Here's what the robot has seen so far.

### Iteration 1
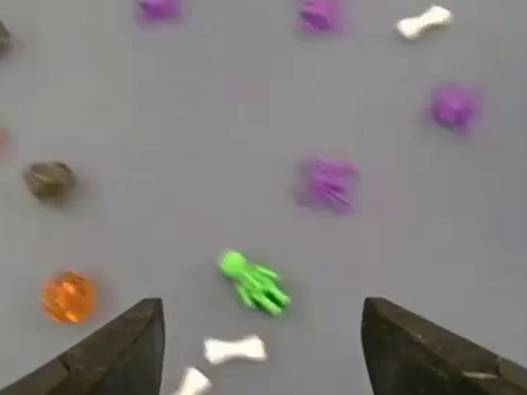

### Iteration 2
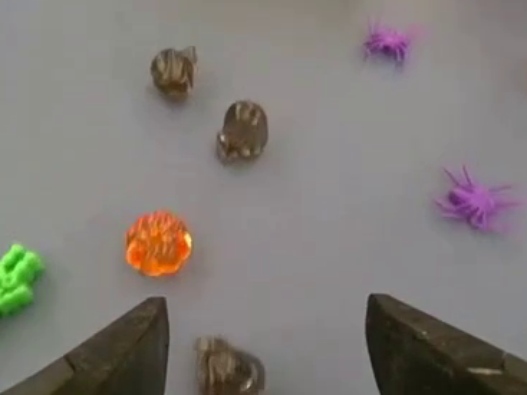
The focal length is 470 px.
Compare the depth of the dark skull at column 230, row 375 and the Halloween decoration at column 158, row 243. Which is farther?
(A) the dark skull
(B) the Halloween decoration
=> B
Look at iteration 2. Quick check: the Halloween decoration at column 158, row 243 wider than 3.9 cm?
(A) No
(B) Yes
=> A
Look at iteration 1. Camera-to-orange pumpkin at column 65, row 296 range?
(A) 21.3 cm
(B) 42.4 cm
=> A
